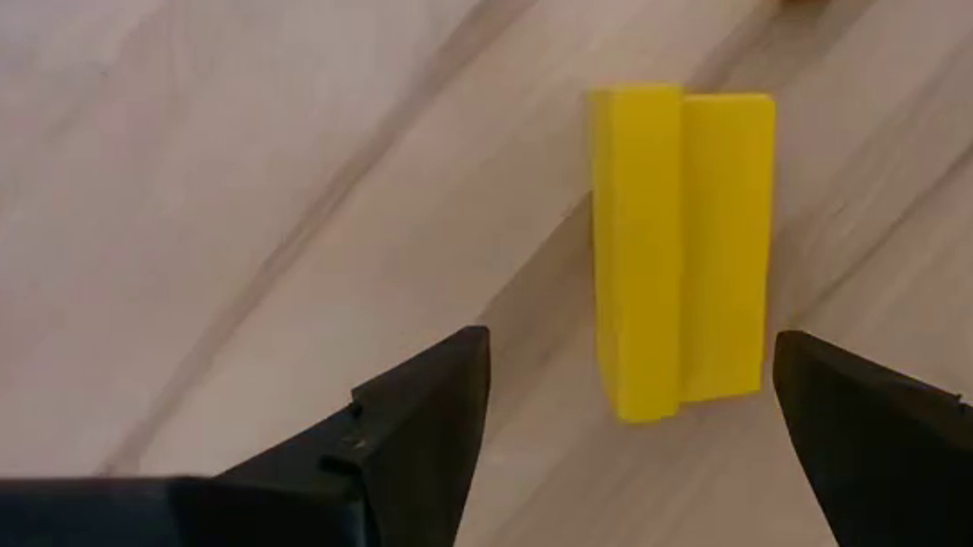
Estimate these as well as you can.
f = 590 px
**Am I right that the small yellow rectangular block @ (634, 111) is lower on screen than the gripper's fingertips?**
no

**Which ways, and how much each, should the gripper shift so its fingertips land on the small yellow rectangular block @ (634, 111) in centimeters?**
right by 0.1 / up by 4.3 / forward by 2.4

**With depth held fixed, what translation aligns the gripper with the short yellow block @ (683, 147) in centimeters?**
right by 1.2 / up by 3.5

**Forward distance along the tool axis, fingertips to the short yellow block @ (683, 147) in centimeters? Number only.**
2.9

